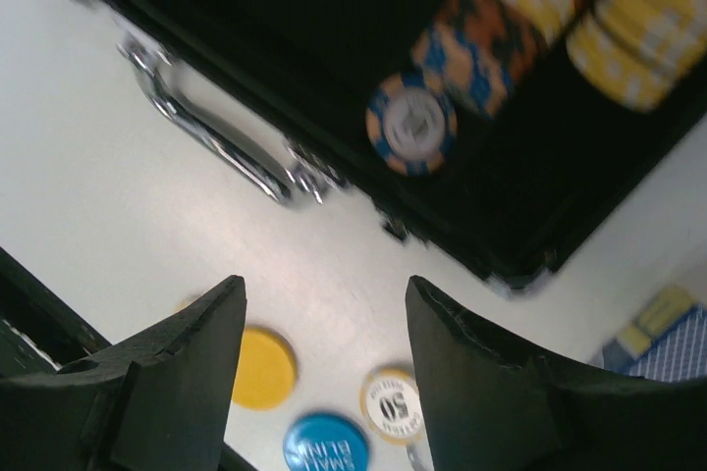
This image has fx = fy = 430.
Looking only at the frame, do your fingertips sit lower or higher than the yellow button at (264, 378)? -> Higher.
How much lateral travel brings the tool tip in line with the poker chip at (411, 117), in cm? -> 3.5 centimeters right.
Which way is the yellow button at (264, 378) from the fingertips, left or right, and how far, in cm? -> 3.6 centimeters left.
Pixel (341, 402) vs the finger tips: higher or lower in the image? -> Lower.
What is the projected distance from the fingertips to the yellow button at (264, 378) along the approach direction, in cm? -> 0.7 centimeters.
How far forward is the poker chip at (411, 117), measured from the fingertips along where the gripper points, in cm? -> 6.6 centimeters.
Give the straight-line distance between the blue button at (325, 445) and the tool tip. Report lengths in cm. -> 13.8 centimeters.
